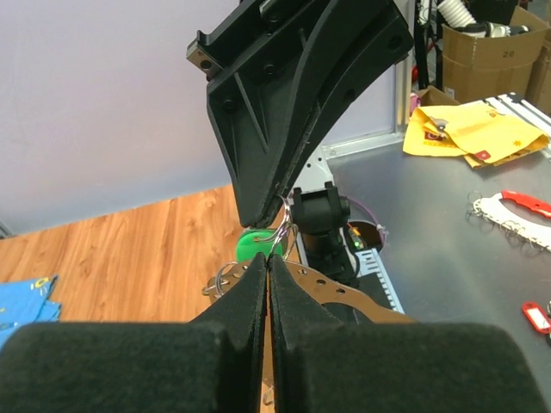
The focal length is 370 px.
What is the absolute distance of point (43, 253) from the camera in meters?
0.807

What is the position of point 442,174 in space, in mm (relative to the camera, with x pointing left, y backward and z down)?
(-332, -741, -64)

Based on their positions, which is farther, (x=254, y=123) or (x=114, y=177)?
(x=114, y=177)

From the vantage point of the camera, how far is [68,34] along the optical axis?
66.4 cm

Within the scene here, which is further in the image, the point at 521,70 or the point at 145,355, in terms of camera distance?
the point at 521,70

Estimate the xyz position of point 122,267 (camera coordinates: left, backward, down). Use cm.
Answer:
(30.4, -72.9, 12.0)

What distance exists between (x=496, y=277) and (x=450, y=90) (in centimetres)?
144.1

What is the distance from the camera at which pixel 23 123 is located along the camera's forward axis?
0.757 meters

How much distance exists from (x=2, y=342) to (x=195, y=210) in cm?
41.6

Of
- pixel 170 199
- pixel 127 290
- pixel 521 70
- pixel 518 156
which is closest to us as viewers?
pixel 127 290

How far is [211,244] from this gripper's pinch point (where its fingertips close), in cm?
59.3

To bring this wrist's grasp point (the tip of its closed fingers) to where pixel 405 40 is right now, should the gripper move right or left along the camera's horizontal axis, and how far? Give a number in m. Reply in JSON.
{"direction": "right", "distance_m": 0.066}

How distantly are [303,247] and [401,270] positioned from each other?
0.548ft

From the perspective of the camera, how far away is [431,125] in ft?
2.701

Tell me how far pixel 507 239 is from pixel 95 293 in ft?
2.396

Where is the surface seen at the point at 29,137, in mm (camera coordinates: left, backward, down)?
(524, -777, -148)

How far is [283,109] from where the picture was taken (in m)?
0.180

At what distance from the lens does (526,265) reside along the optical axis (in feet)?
1.849

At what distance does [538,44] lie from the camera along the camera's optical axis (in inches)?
58.43

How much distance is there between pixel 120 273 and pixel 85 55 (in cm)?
41.9

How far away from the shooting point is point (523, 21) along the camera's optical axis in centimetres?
159.2

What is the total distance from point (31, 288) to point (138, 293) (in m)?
0.234

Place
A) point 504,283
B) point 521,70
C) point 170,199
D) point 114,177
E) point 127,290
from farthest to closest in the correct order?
1. point 521,70
2. point 170,199
3. point 114,177
4. point 127,290
5. point 504,283

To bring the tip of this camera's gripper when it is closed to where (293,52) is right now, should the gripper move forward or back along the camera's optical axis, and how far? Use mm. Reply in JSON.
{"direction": "forward", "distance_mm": 35}

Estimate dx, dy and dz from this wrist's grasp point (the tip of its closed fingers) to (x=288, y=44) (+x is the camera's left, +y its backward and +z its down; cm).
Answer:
(-1.0, -3.1, -9.8)

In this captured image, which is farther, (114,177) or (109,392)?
(114,177)

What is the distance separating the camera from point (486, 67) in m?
1.522
